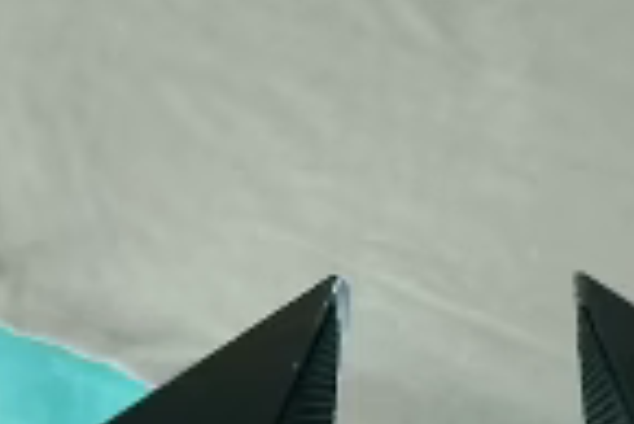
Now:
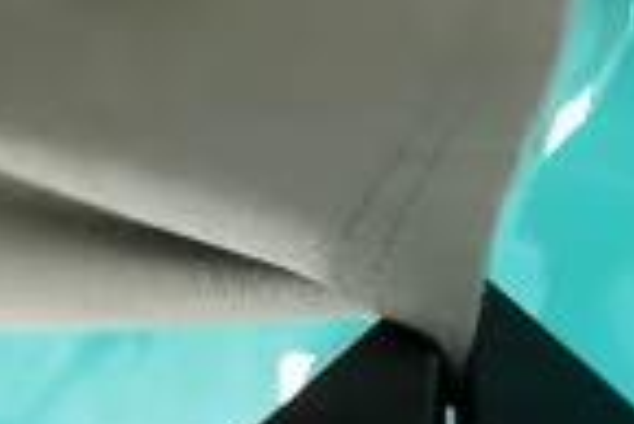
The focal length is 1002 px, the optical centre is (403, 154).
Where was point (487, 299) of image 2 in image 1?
on the gripper
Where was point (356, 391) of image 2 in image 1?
on the gripper
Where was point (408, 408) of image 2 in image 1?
on the gripper
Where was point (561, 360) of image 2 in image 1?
on the gripper
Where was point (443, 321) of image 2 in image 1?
on the gripper
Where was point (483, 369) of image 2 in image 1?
on the gripper
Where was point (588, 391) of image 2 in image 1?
on the gripper
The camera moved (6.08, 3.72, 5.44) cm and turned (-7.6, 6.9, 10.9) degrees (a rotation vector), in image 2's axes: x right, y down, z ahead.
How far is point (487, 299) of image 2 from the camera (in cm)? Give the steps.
In image 1: it moves with the camera, so can't triangulate
Depth ≈ 15.3 cm
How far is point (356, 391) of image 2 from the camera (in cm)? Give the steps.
In image 1: it moves with the camera, so can't triangulate
Depth ≈ 12.1 cm
